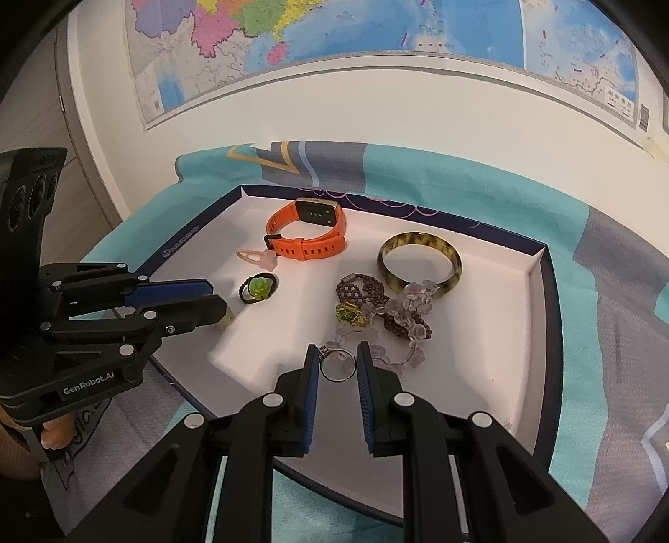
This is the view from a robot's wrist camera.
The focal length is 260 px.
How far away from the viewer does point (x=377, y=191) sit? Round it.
11 inches.
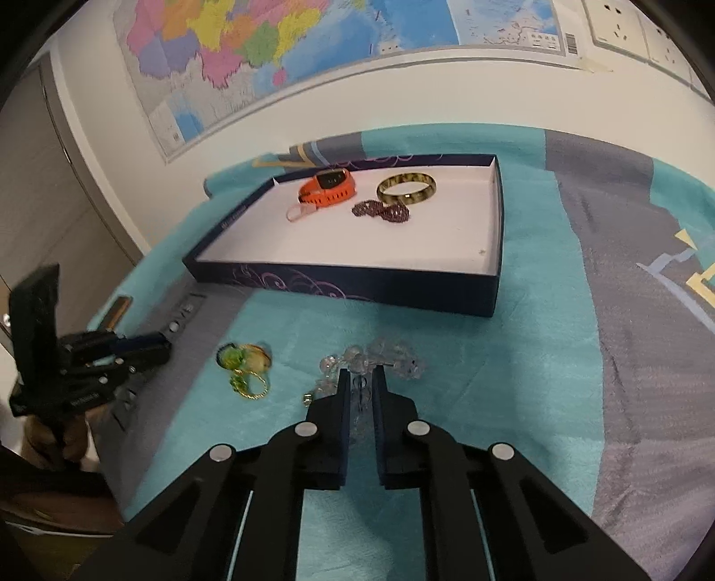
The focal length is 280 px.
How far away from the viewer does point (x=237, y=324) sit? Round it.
8 inches.
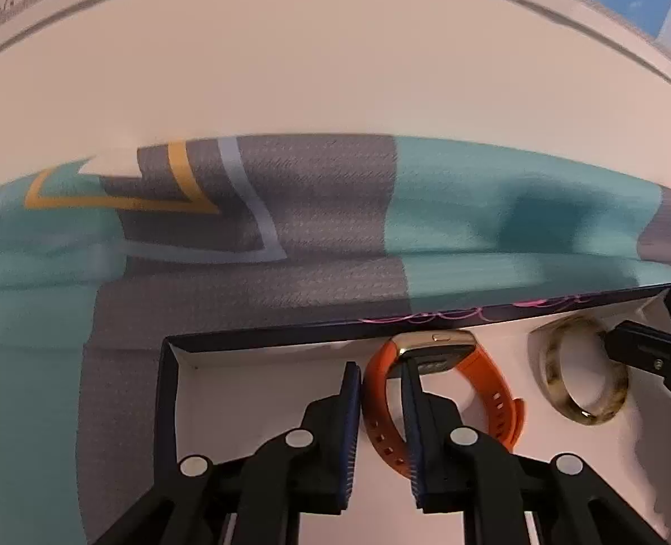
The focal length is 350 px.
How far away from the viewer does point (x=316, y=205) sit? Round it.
8 inches.
